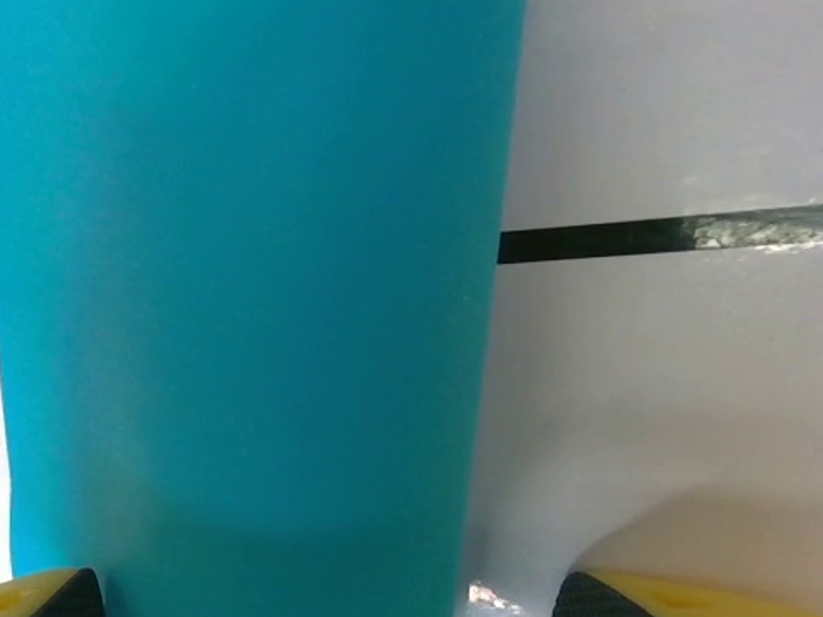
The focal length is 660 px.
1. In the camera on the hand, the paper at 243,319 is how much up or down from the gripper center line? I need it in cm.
4.0 centimeters up
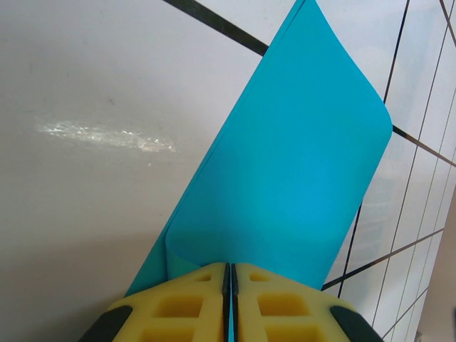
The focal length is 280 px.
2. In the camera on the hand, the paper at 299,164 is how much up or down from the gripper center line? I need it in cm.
2.3 centimeters up
